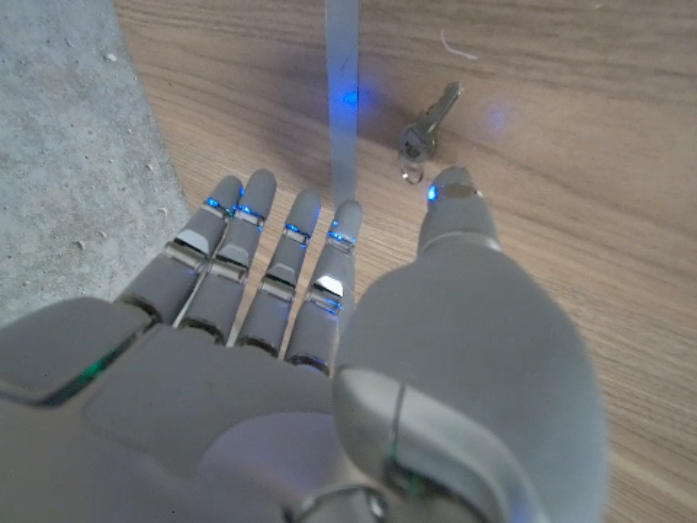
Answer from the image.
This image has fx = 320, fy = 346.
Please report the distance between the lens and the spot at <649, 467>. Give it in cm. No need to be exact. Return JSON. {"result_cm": 21}
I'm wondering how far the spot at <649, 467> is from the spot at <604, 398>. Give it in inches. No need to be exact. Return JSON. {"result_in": 2}
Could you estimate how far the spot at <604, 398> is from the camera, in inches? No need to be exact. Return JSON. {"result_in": 8}
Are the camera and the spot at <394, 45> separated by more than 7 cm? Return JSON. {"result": true}
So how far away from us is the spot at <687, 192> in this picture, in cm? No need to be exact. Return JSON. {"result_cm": 13}
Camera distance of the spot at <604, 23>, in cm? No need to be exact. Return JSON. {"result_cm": 12}
